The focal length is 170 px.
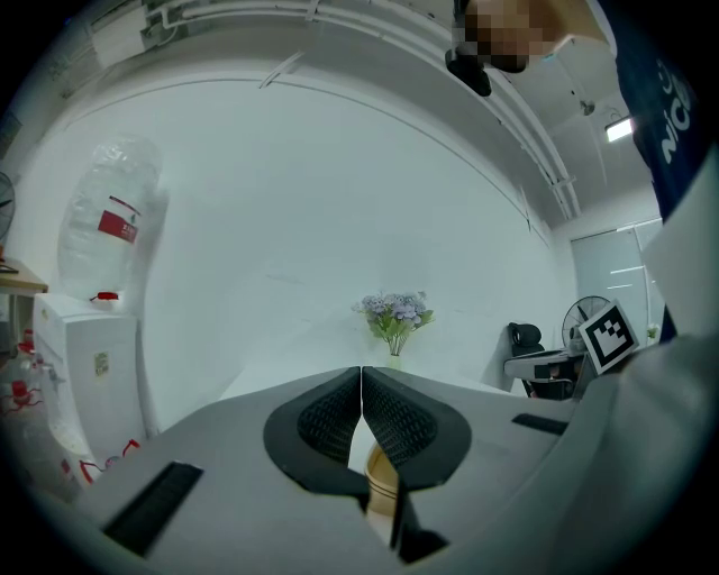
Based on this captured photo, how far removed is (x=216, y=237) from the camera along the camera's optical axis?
452 millimetres

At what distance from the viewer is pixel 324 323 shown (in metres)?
0.55

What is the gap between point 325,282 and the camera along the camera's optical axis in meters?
0.56

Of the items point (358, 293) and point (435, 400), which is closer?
point (435, 400)

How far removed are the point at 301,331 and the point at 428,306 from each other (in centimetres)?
51.9

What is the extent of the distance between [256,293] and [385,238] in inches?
20.07

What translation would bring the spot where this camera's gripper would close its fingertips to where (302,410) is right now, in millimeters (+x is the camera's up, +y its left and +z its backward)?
(2, 31, 51)

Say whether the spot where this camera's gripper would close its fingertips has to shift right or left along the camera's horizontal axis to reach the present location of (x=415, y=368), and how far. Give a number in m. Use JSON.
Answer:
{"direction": "right", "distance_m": 0.221}

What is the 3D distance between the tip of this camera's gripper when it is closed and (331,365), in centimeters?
49.1

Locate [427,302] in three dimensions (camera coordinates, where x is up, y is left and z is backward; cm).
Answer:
(-7.4, -29.0, -69.8)

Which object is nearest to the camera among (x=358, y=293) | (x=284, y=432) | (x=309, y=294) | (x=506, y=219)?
(x=284, y=432)

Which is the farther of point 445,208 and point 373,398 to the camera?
point 445,208

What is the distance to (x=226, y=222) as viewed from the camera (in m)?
0.47

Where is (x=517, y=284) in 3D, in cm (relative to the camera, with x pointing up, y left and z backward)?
(0.7, -122.4, -104.1)

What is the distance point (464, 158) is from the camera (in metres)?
1.01

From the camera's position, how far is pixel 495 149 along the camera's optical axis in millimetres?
1393

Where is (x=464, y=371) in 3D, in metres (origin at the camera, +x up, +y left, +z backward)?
(-0.447, -0.545, -0.747)

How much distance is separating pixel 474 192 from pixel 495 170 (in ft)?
2.66

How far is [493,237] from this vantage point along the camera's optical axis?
38.23 inches

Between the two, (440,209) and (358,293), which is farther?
(440,209)

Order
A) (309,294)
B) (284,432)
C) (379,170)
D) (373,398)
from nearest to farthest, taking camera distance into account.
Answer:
(284,432) < (373,398) < (309,294) < (379,170)

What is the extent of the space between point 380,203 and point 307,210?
0.30 m

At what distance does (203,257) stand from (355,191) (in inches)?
23.87

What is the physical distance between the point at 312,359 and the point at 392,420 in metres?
0.51

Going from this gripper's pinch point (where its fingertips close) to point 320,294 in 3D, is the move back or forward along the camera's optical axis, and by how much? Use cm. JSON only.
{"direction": "forward", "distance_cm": 44.2}

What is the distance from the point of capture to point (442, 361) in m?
0.70

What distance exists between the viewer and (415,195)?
0.75 meters
